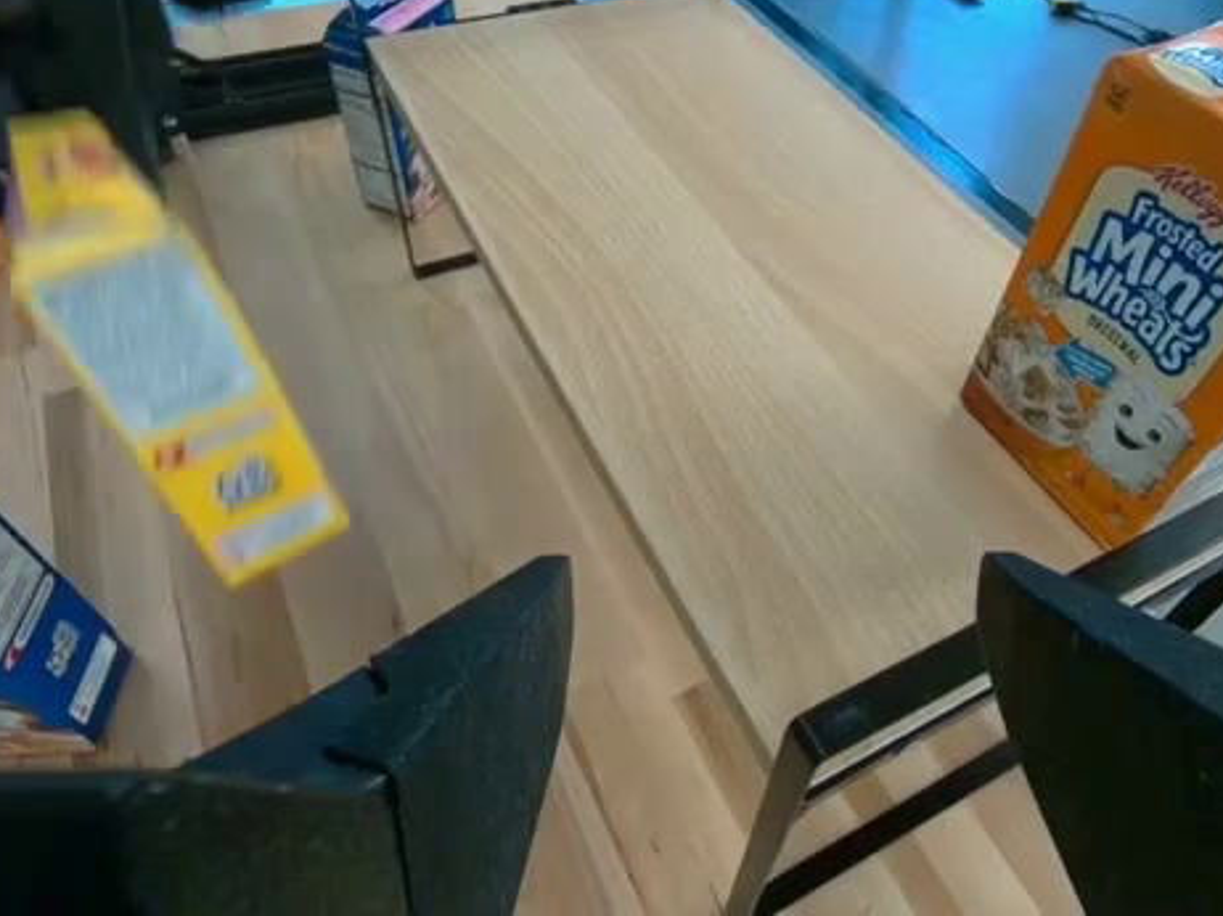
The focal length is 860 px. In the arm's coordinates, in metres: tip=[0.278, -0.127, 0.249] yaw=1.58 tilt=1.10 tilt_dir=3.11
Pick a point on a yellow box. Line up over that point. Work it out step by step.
Yellow box: at (120, 292)
Where the gripper would land: below the image
Error right in the image ≈ -0.158 m
Error up in the image ≈ 0.115 m
Image right, in the arm's axes = (cos(yaw), sin(yaw)) = (cos(1.58), sin(1.58)) = (-0.009, 1.000)
Image up, in the arm's axes = (-sin(yaw), cos(yaw)) = (-1.000, -0.009)
Move = error right × image right + error up × image up = -0.158 × (-0.009, 1.000) + 0.115 × (-1.000, -0.009) = (-0.114, -0.159) m
Target = tip + move = (0.278, -0.127) + (-0.114, -0.159) = (0.164, -0.286) m
Distance to move = √((-0.114)² + (-0.159)²) = 0.196 m
Lined up already (within 0.02 m)? 0.196 ≥ 0.02, so no
